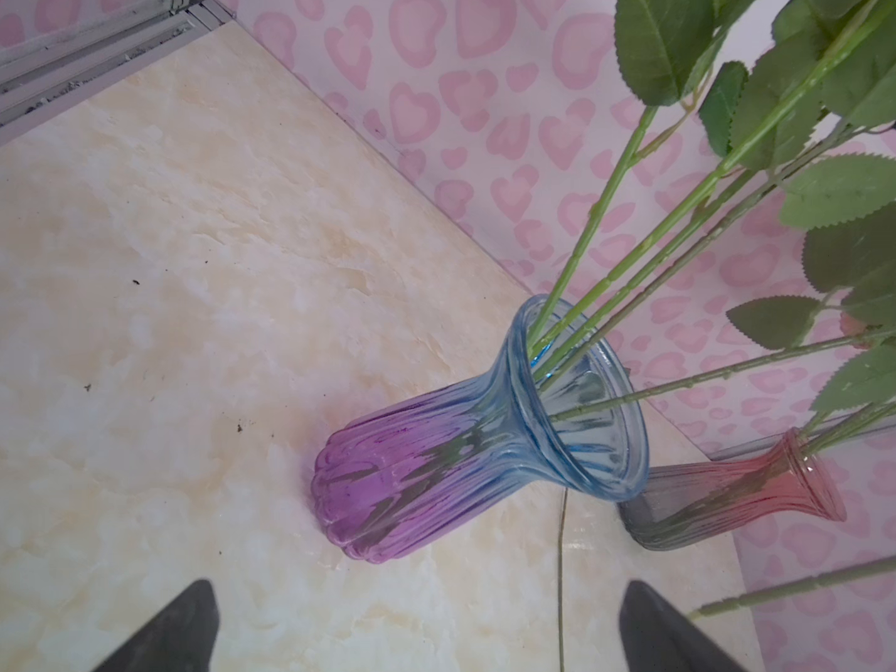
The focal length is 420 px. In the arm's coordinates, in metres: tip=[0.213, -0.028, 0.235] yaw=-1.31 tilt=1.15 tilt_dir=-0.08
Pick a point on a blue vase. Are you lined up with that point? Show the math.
Blue vase: pixel (415, 484)
Where the gripper would land if lowered vertically: (173, 636)
Error right in the image ≈ 0.089 m
Error up in the image ≈ 0.071 m
Image right, in the arm's axes = (cos(yaw), sin(yaw)) = (cos(-1.31), sin(-1.31)) = (0.258, -0.966)
Image up, in the arm's axes = (-sin(yaw), cos(yaw)) = (0.966, 0.258)
Move = error right × image right + error up × image up = 0.089 × (0.258, -0.966) + 0.071 × (0.966, 0.258) = (0.092, -0.068) m
New position = tip + move = (0.213, -0.028) + (0.092, -0.068) = (0.305, -0.096) m
Distance to move = √(0.092² + (-0.068)²) = 0.114 m
Lined up (within 0.02 m)? 0.114 ≥ 0.02, so no
